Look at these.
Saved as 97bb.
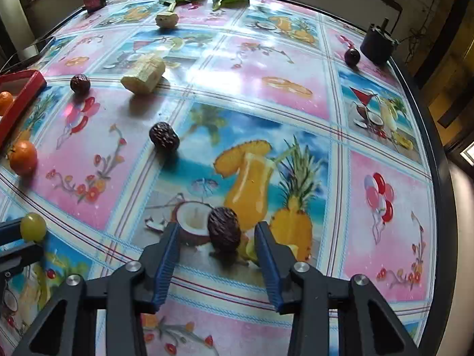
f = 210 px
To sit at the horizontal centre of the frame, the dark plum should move left.
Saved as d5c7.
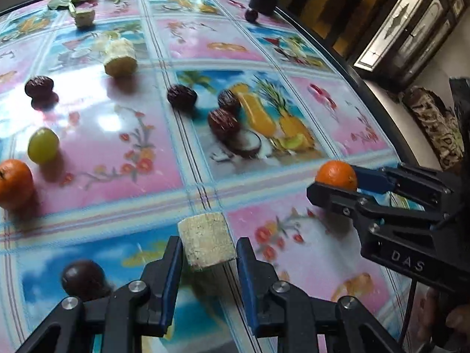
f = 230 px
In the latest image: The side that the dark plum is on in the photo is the left.
